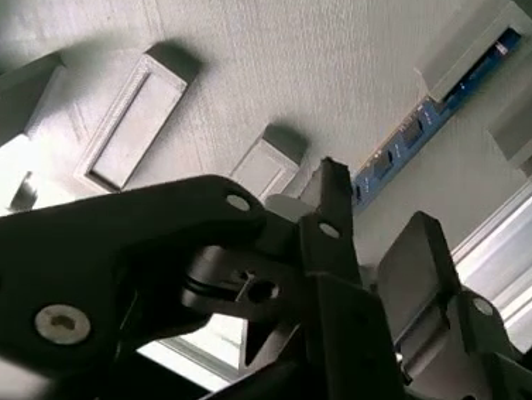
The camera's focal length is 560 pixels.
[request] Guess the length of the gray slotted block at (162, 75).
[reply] 6.0 cm
